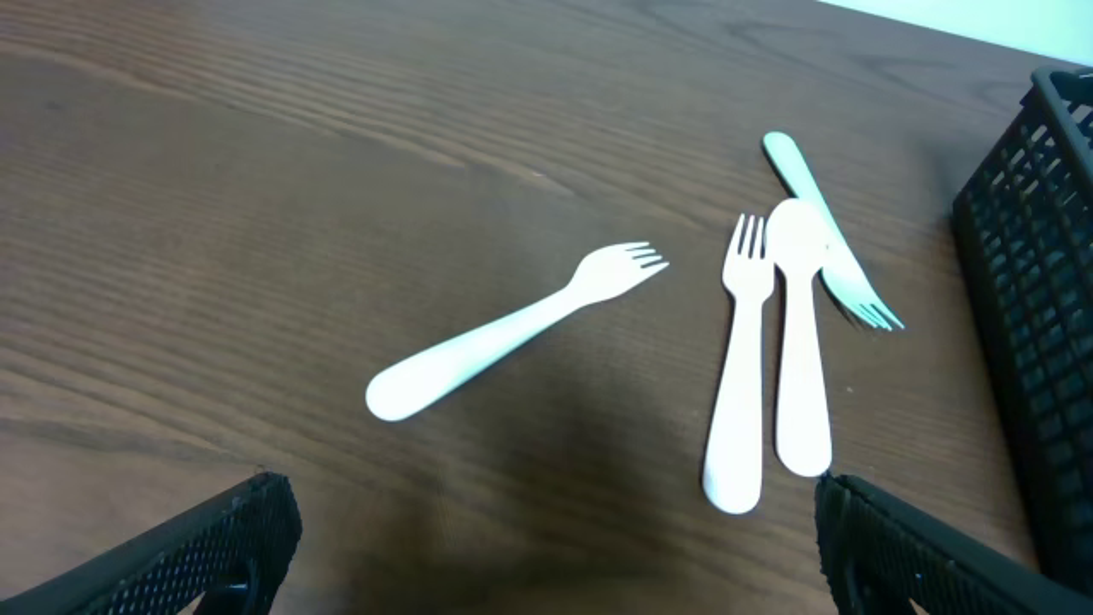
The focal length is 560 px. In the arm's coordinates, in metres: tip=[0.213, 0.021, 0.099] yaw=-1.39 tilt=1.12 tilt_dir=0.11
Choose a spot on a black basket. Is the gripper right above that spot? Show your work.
Black basket: at (1022, 207)
Spot straight below the gripper: (497, 610)
Offset right in the image ≈ 0.246 m
Offset up in the image ≈ 0.175 m
Image right, in the arm's axes = (cos(yaw), sin(yaw)) = (cos(-1.39), sin(-1.39)) = (0.180, -0.984)
Image up, in the arm's axes = (-sin(yaw), cos(yaw)) = (0.984, 0.180)
Move = offset right * image right + offset up * image up = 0.246 * (0.180, -0.984) + 0.175 * (0.984, 0.180) = (0.216, -0.211) m
New position = tip + move = (0.213, 0.021) + (0.216, -0.211) = (0.429, -0.190) m
Length of the move = sqrt(0.216^2 + (-0.211)^2) = 0.302 m
Lined up (within 0.02 m)? 0.302 >= 0.02, so no
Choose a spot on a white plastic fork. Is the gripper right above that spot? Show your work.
White plastic fork: at (620, 265)
Spot straight below the gripper: (497, 610)
Offset right in the image ≈ 0.050 m
Offset up in the image ≈ 0.149 m
Image right, in the arm's axes = (cos(yaw), sin(yaw)) = (cos(-1.39), sin(-1.39)) = (0.180, -0.984)
Image up, in the arm's axes = (-sin(yaw), cos(yaw)) = (0.984, 0.180)
Move = offset right * image right + offset up * image up = 0.050 * (0.180, -0.984) + 0.149 * (0.984, 0.180) = (0.156, -0.022) m
New position = tip + move = (0.213, 0.021) + (0.156, -0.022) = (0.369, -0.001) m
Length of the move = sqrt(0.156^2 + (-0.022)^2) = 0.158 m
Lined up (within 0.02 m)? 0.158 >= 0.02, so no
